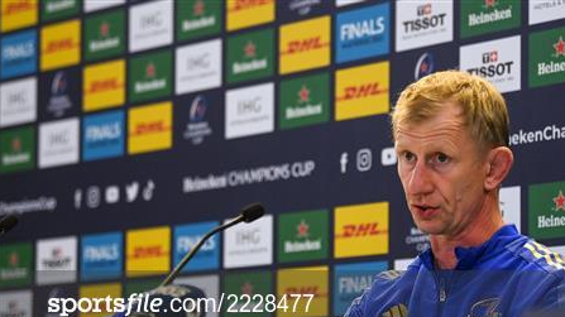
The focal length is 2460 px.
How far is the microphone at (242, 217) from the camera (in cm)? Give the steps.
Opposite edges: (159, 285), (264, 208)
True span across the view ≈ 29.8 cm
Span in the image = √((264 - 159)² + (285 - 208)²) = 130 px
Distance = focal length × true span / span in the image = 2460 × 29.8 / 130 = 563.9 cm
